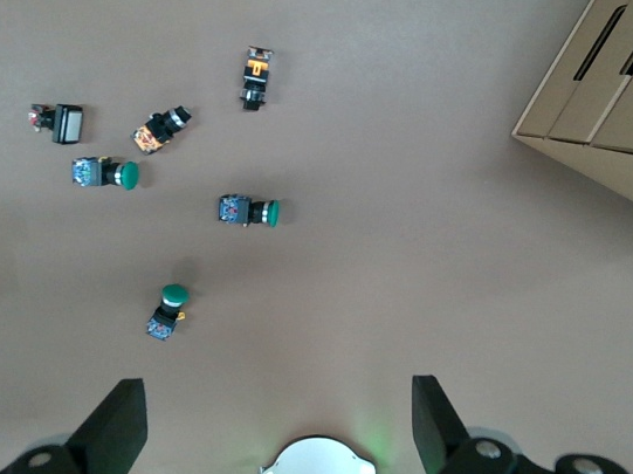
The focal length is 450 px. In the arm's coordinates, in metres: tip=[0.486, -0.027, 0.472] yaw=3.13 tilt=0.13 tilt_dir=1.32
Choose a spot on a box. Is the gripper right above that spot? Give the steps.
Box: pixel (601, 115)
Where the gripper would land: (308, 180)
Offset right in the image ≈ 0.293 m
Offset up in the image ≈ 0.088 m
Image right, in the arm's axes = (cos(yaw), sin(yaw)) = (cos(3.13), sin(3.13)) = (-1.000, 0.012)
Image up, in the arm's axes = (-sin(yaw), cos(yaw)) = (-0.012, -1.000)
Move = offset right * image right + offset up * image up = 0.293 * (-1.000, 0.012) + 0.088 * (-0.012, -1.000) = (-0.294, -0.084) m
Target = tip + move = (0.486, -0.027) + (-0.294, -0.084) = (0.192, -0.111) m
Length of the move = sqrt((-0.294)^2 + (-0.084)^2) = 0.306 m
Lined up (within 0.02 m)? 0.306 >= 0.02, so no
